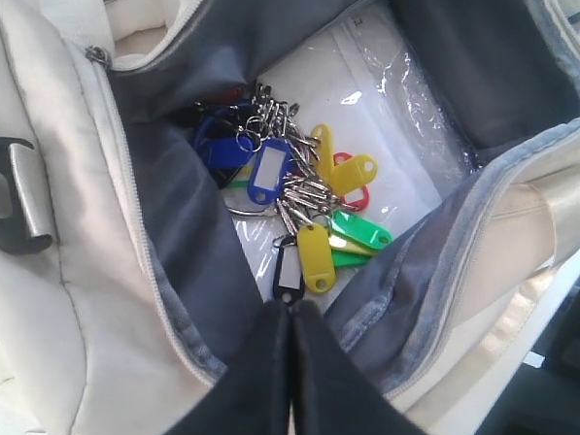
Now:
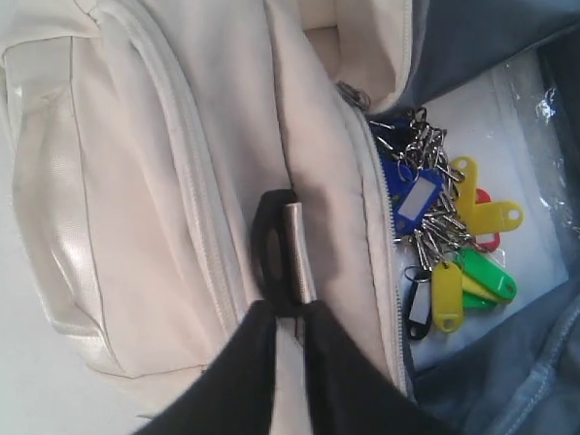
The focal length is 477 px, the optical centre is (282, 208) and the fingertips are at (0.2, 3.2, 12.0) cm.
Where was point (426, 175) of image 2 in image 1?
[271, 143]
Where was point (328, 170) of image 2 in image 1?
[56, 115]
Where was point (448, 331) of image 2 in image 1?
[322, 291]
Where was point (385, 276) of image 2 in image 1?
[126, 204]
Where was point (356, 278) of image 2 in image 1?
[97, 210]
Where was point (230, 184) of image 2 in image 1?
out of view
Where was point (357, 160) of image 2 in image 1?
[86, 104]
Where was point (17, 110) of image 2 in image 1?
out of view
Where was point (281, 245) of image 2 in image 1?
[10, 186]
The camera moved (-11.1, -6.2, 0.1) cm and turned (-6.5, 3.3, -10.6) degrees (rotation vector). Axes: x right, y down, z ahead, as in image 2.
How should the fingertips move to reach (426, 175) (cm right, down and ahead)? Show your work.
Same point in image 1: (271, 143)
Lens distortion: small
Corrected for the turn = (271, 143) rotated by (6.5, -3.3, 10.6) degrees = (261, 83)
Disparity in x = 261 - 426 = -165 px
Pixels from centre = 261 - 282 = -21 px
Depth = (focal length × move right - pixels from centre × move ahead) / disparity = (477 × (-11.1) - (-21) × 0.1) / (-165) = (-5294.7 - (-2.1)) / (-165) = -5292.6 / (-165) = 32.1 cm
Right of the camera = (x - centre x) × depth / focal length = (426 - 282) × 32.1 / 477 = 9.7 cm
Down from the camera = (y - centre y) × depth / focal length = (175 - 208) × 32.1 / 477 = -2.2 cm
Offset = (right, down, depth) - fingertips = (9.7, -2.2, 32.1) - (0.2, 3.2, 12.0) = (9.5, -5.4, 20.1) cm
Between the fingers? no
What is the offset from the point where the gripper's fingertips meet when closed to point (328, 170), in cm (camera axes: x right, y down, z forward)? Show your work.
Same point in image 1: (56, 115)
Lens distortion: small
Corrected for the turn = (56, 115) rotated by (6.5, -3.3, 10.6) degrees = (41, 8)
Disparity in x = 41 - 328 = -287 px
Pixels from centre = 41 - 282 = -241 px
Depth = (focal length × move right - pixels from centre × move ahead) / disparity = (477 × (-11.1) - (-241) × 0.1) / (-287) = (-5294.7 - (-24.1)) / (-287) = -5270.6 / (-287) = 18.4 cm
Right of the camera = (x - centre x) × depth / focal length = (328 - 282) × 18.4 / 477 = 1.8 cm
Down from the camera = (y - centre y) × depth / focal length = (170 - 208) × 18.4 / 477 = -1.5 cm
Offset = (right, down, depth) - fingertips = (1.8, -1.5, 18.4) - (0.2, 3.2, 12.0) = (1.6, -4.7, 6.4) cm
Between the fingers? no
